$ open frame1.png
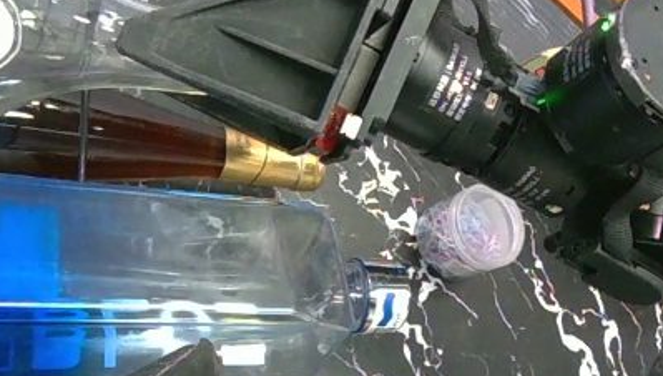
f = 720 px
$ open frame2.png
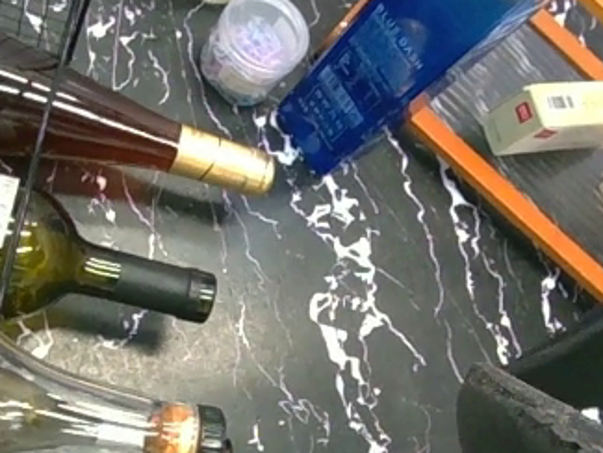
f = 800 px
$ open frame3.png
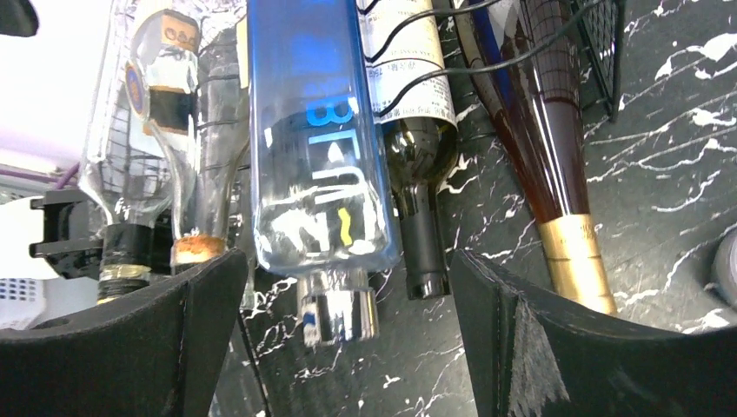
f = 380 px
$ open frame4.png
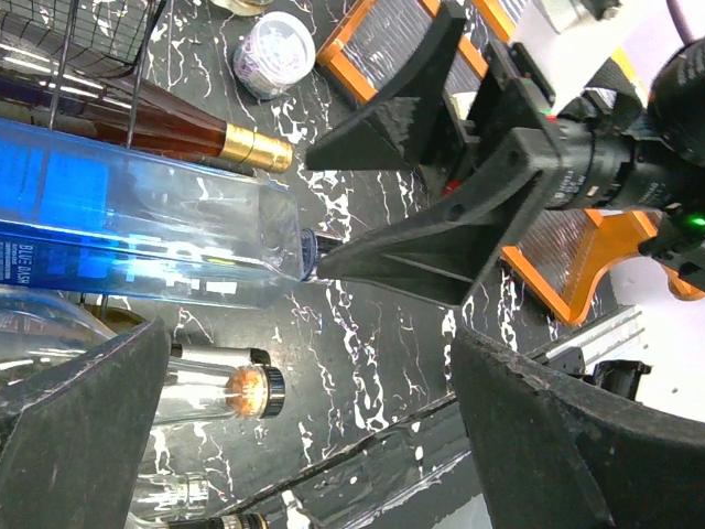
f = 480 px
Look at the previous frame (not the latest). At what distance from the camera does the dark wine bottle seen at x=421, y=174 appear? 26.1 centimeters
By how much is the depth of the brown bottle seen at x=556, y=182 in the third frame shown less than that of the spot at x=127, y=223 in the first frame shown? 4.9 centimeters
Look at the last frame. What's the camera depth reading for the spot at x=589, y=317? 75.8 centimeters
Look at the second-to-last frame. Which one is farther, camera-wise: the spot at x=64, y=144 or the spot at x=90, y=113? the spot at x=64, y=144
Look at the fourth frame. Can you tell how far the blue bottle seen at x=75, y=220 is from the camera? 19.9 centimeters
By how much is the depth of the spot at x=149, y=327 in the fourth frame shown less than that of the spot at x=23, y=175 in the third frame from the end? 34.1 centimeters
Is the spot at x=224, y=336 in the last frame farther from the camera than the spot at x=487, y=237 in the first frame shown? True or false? false
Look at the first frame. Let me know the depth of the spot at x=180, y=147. 40.6 centimeters
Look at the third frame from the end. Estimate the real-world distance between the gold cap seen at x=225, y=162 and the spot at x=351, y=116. 8.8 centimeters
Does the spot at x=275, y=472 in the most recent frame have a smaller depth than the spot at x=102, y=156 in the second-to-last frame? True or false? false
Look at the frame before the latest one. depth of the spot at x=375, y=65 26.5 centimeters
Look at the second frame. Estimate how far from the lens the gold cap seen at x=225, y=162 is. 47.6 centimeters
